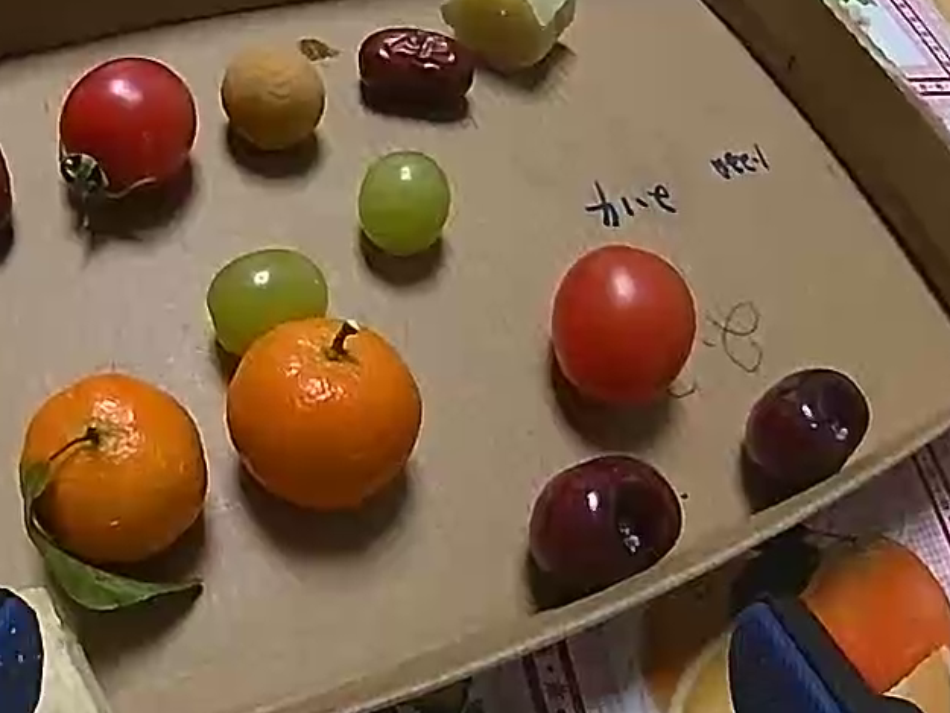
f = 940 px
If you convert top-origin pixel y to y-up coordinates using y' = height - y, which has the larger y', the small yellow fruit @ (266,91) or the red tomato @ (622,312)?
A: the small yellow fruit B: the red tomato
A
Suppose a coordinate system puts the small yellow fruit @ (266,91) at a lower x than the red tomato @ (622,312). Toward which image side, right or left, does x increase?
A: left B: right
B
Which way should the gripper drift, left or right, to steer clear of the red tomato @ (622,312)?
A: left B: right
A
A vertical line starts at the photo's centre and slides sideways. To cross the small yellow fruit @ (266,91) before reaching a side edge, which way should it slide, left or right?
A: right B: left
B
